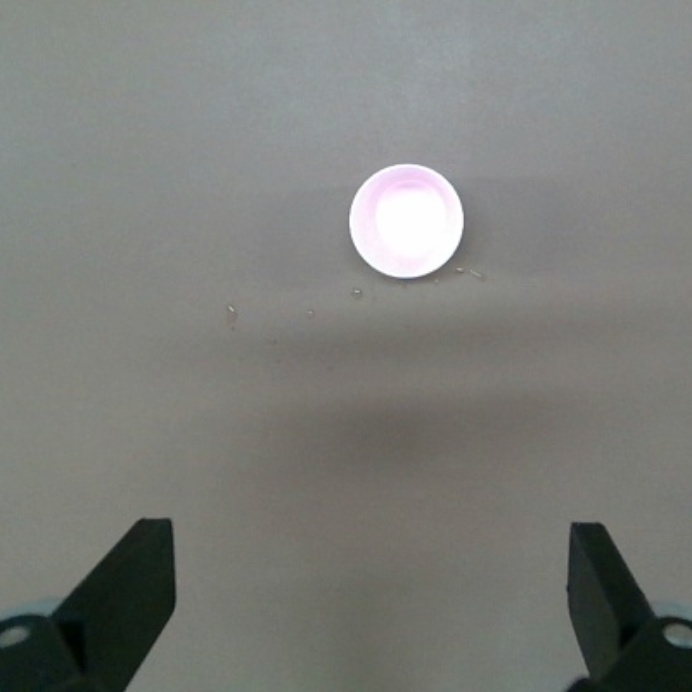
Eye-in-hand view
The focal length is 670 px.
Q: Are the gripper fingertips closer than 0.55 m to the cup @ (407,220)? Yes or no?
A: yes
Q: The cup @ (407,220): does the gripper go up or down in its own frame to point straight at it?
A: up
